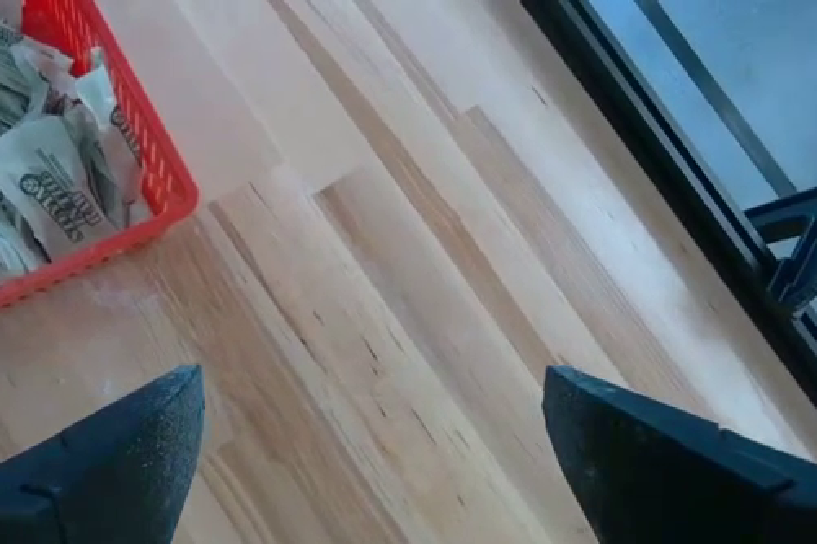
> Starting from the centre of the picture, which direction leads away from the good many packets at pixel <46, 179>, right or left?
right
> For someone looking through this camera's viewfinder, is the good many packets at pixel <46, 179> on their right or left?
left
